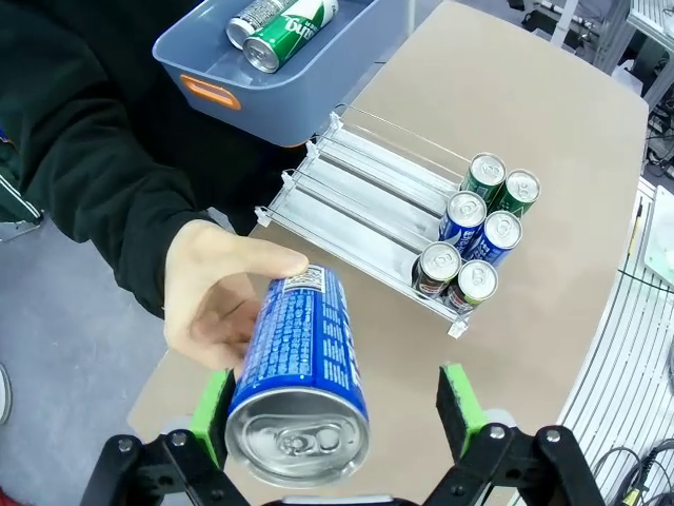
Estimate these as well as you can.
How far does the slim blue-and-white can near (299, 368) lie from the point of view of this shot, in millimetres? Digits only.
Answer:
116
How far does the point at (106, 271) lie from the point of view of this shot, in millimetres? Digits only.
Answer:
1638
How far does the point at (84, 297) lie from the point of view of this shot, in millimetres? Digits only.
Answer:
1597
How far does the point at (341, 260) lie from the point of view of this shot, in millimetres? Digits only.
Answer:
606
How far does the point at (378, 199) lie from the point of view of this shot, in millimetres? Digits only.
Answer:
630
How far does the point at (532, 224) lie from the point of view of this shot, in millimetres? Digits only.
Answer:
596
